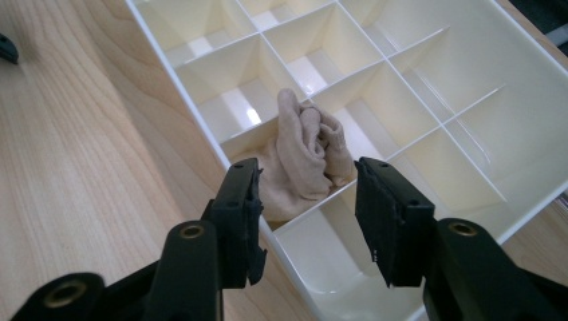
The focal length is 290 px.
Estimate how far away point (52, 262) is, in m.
0.178
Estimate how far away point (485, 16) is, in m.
0.188
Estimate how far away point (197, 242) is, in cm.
6.4
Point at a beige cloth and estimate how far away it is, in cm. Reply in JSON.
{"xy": [304, 157], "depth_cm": 15.5}
